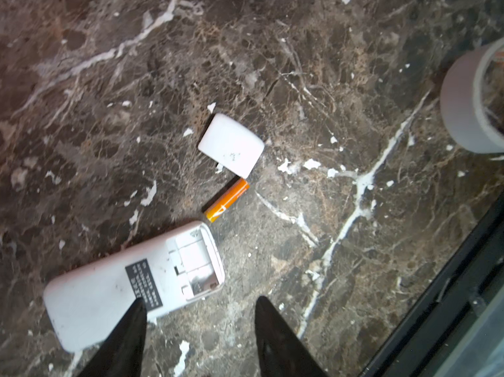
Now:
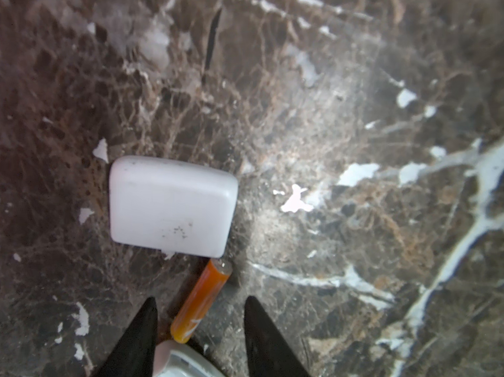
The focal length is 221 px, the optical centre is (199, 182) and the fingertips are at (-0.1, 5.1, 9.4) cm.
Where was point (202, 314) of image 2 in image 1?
[228, 205]
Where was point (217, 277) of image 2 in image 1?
[243, 185]
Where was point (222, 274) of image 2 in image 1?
[246, 184]
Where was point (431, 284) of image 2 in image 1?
[335, 239]
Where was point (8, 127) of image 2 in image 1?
[177, 79]
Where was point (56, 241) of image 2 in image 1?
[165, 139]
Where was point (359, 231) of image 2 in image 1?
[308, 194]
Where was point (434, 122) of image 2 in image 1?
[342, 154]
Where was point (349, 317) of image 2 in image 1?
[295, 247]
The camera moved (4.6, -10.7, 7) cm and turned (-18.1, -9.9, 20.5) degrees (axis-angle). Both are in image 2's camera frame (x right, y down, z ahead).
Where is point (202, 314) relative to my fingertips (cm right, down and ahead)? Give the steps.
Match in image 1: (228, 205)
Lens distortion: small
With the camera's turn undone = (228, 205) rotated by (18.1, 9.9, -20.5) degrees = (263, 115)
Disparity in y = 115 - 314 = -199 px
Pixels from centre = 115 - 182 = -67 px
Depth = (focal length * move down - pixels from centre * move ahead) / disparity = (221 * (-10.7) - (-67) * 7) / (-199) = (-2364.7 - (-469)) / (-199) = -1895.7 / (-199) = 9.5 cm
Right of the camera ~ 0.2 cm
Down from the camera ~ 5.3 cm
Offset = (right, down, depth) - fingertips = (0.2, 5.3, 9.5) - (-0.1, 5.1, 9.4) = (0.3, 0.2, 0.1) cm
Would the fingertips close on that exact spot? yes
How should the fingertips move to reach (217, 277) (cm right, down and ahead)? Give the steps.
Match in image 1: (243, 185)
Lens distortion: small
With the camera's turn undone = (243, 185) rotated by (18.1, 9.9, -20.5) degrees = (273, 87)
Disparity in y = 87 - 277 = -190 px
Pixels from centre = 87 - 182 = -95 px
Depth = (focal length * move down - pixels from centre * move ahead) / disparity = (221 * (-10.7) - (-95) * 7) / (-190) = (-2364.7 - (-665)) / (-190) = -1699.7 / (-190) = 8.9 cm
Right of the camera ~ 0.8 cm
Down from the camera ~ 3.6 cm
Offset = (right, down, depth) - fingertips = (0.8, 3.6, 8.9) - (-0.1, 5.1, 9.4) = (0.9, -1.5, -0.5) cm
Would the fingertips close on that exact spot? maybe
